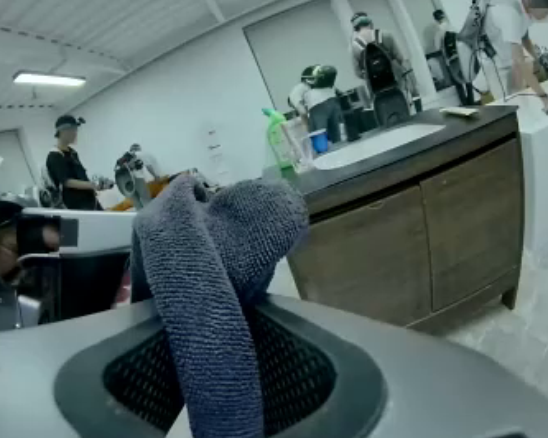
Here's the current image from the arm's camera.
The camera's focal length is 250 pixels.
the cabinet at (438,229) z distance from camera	26.3 inches
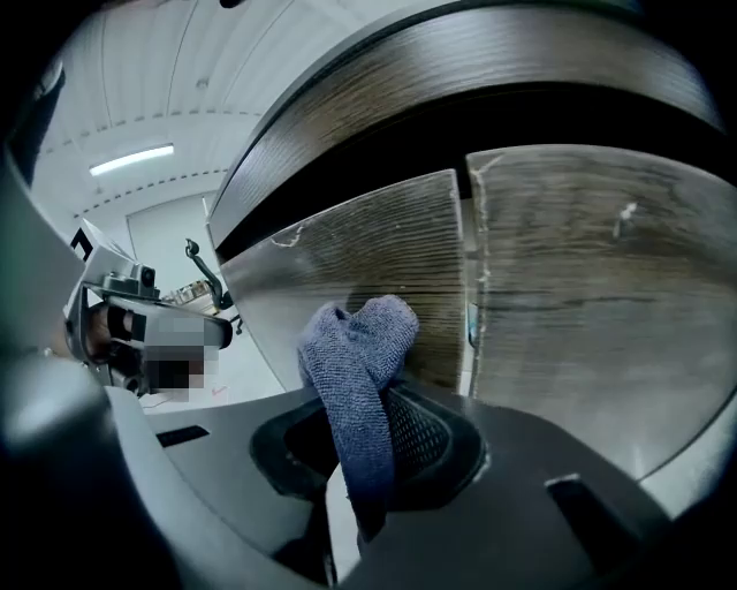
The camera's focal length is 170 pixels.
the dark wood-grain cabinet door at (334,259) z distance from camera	4.5 inches
